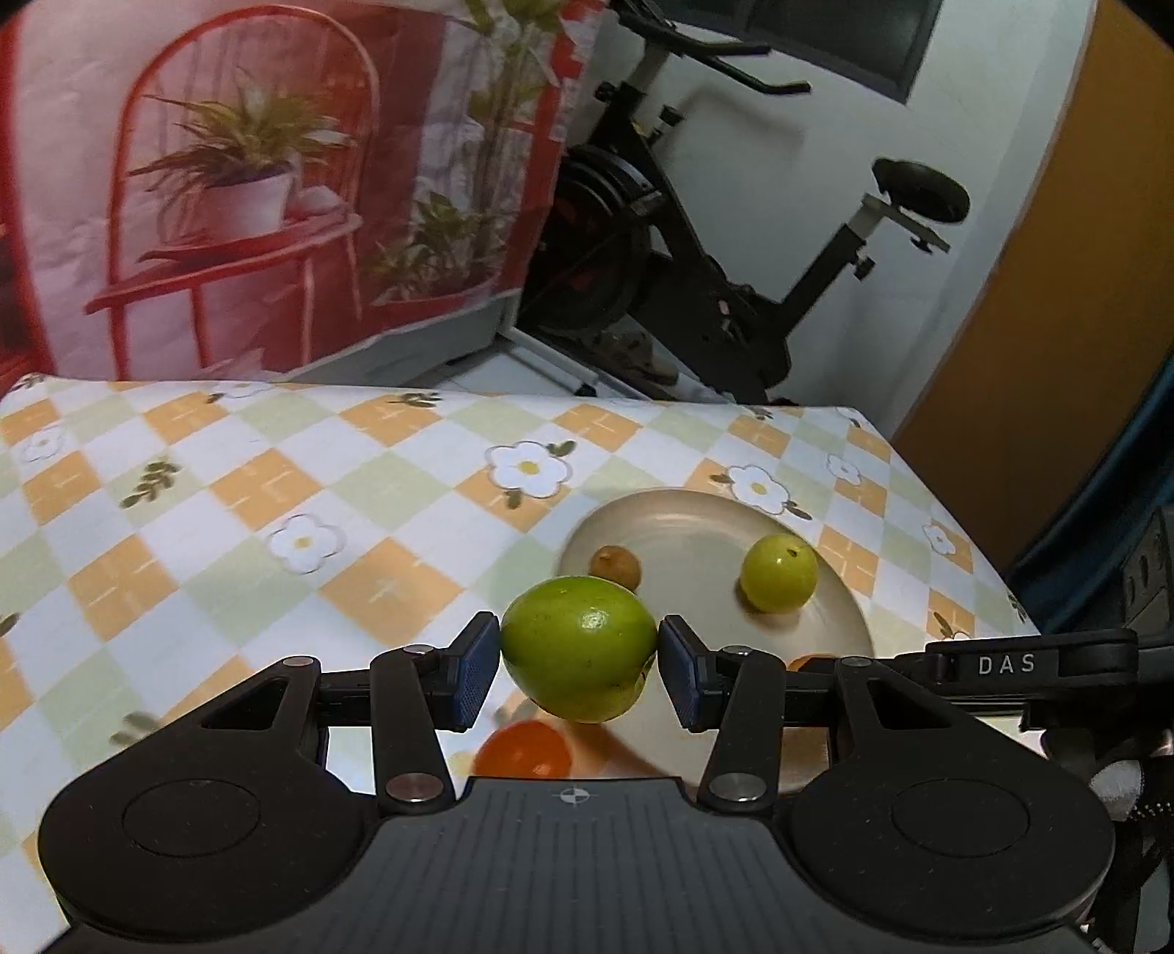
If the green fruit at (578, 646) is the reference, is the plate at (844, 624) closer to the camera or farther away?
farther
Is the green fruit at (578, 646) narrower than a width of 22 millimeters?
no
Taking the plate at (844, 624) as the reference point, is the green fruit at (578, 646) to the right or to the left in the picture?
left
